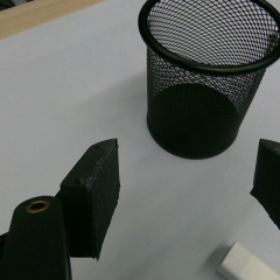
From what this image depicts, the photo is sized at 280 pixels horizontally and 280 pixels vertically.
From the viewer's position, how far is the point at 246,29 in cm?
17.4

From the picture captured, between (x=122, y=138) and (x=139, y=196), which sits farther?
(x=122, y=138)

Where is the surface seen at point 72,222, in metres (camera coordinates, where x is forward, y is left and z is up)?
(0.073, 0.018, -0.023)

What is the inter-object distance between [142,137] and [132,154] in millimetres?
20

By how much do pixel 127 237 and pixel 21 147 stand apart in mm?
119

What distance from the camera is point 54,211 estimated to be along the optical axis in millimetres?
68

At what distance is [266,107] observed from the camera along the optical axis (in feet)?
0.765

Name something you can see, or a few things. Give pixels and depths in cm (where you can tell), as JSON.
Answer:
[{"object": "black mesh cup", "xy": [210, 75]}, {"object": "pale desk", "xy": [6, 117], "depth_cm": 24.3}, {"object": "white block", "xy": [248, 266], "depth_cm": 14.2}]

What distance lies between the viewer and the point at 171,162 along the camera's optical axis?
0.679ft

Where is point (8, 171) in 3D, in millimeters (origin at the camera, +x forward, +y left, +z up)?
(212, 103, -25)

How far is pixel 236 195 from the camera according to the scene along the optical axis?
188 millimetres

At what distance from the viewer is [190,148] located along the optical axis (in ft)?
0.653

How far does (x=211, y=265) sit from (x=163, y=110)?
0.364ft

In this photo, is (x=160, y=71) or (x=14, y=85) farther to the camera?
(x=14, y=85)

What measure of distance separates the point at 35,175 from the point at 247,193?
166mm

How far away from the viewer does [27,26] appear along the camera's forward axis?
349 millimetres

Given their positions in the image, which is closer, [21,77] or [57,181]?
[57,181]

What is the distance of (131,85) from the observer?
10.16 inches
